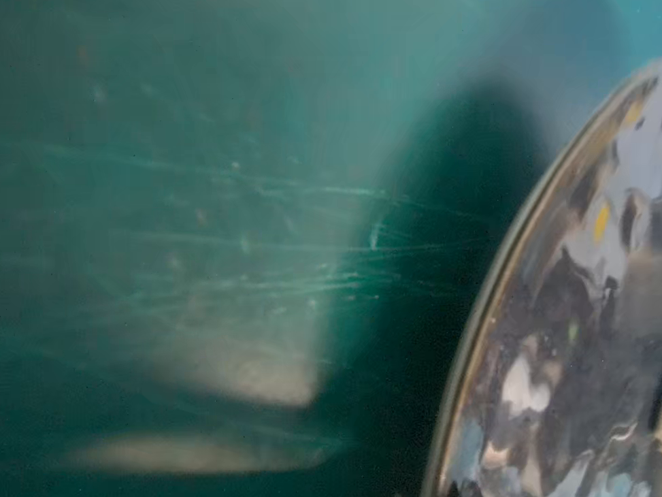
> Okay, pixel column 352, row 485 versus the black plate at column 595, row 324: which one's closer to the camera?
pixel column 352, row 485
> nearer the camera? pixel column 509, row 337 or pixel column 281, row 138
pixel column 281, row 138
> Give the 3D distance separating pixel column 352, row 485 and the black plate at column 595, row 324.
8.0 cm
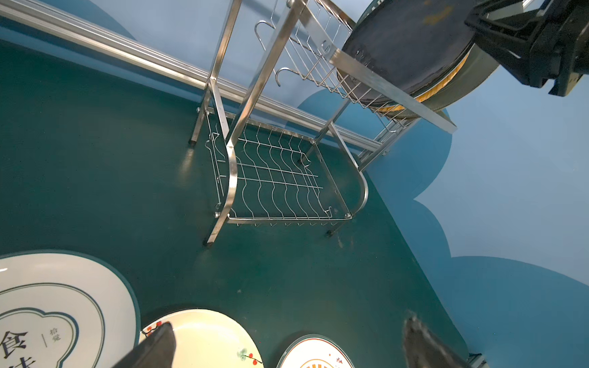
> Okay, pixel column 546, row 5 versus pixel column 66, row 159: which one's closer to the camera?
pixel column 546, row 5
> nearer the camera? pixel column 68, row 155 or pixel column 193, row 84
pixel column 68, row 155
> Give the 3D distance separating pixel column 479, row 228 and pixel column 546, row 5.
62.5 cm
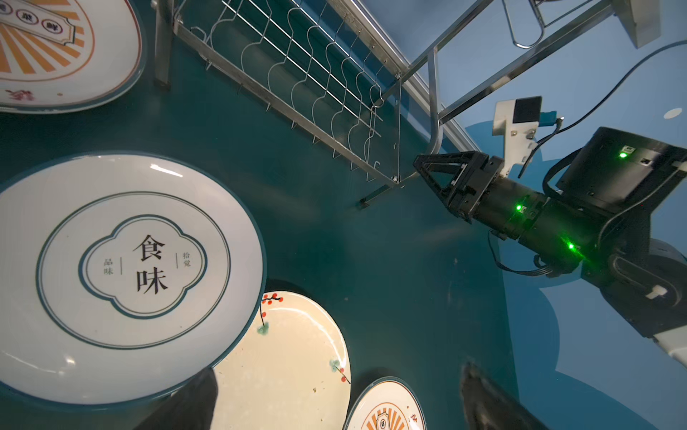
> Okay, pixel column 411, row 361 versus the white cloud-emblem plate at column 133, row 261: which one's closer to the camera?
the white cloud-emblem plate at column 133, row 261
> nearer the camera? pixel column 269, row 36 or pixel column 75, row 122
pixel column 75, row 122
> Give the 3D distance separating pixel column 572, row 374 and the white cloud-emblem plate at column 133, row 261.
94.6 cm
